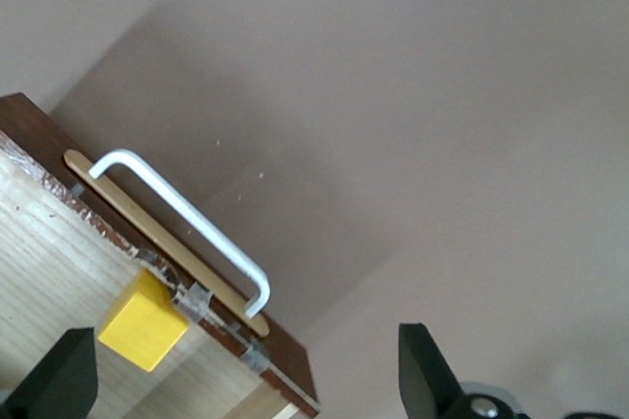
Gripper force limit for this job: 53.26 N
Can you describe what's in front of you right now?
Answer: A wooden drawer or box with a dark brown front and a curved white handle sits at an angle on the left, with a yellow block inside it. The rest of the view is mostly a plain greyish surface with a shadow on it. Dark gripper fingers show at the bottom edge.
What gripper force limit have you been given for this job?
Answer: 53.26 N
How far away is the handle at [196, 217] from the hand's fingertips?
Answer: 225 millimetres.
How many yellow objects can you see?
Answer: Just one
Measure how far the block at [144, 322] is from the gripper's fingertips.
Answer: 240 millimetres.
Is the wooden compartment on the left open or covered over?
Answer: It is open, so its inside can be seen.
